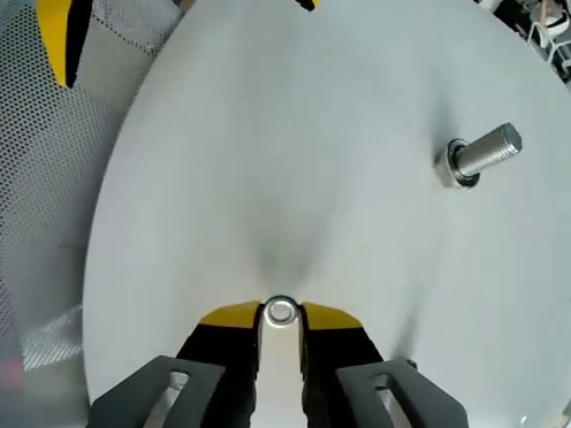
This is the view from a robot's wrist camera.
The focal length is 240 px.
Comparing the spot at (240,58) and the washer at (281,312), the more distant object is the spot at (240,58).
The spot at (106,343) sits 0.123 metres from the camera.
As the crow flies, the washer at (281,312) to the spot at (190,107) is 0.143 metres.
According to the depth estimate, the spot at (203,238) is 0.137 metres from the camera.
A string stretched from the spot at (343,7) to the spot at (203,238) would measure 0.241 metres.
